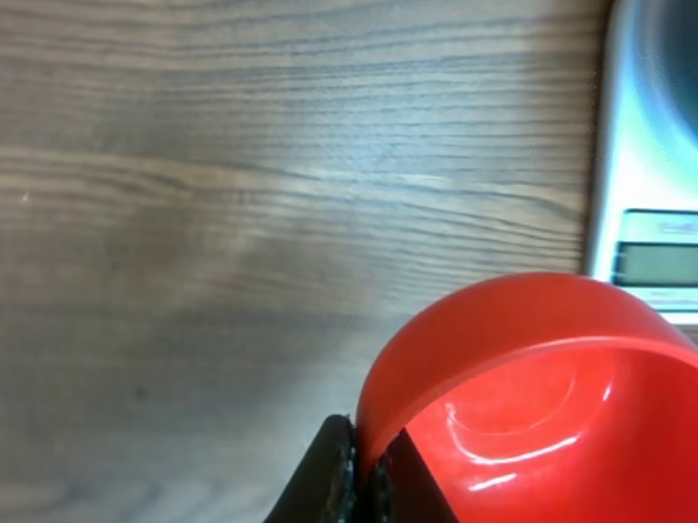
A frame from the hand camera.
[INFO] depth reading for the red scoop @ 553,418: 4.2 in
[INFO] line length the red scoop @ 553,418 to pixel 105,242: 8.7 in
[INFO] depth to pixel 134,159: 10.1 in
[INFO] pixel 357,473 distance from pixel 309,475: 0.5 in
